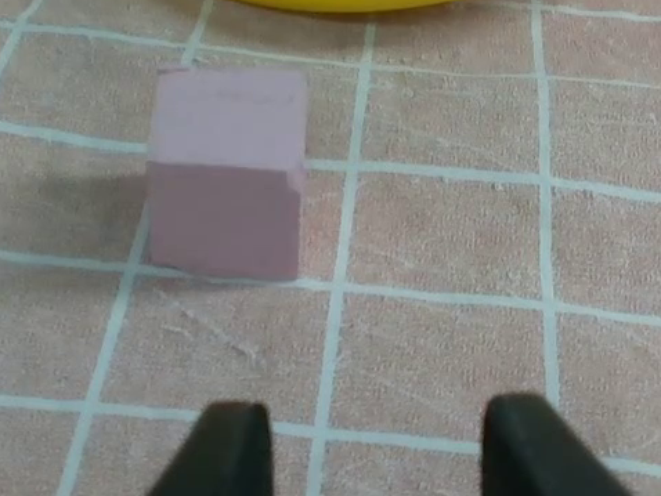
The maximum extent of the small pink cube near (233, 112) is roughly 47 mm.
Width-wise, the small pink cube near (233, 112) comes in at 33 mm.
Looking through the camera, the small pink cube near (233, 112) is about 275 mm away.
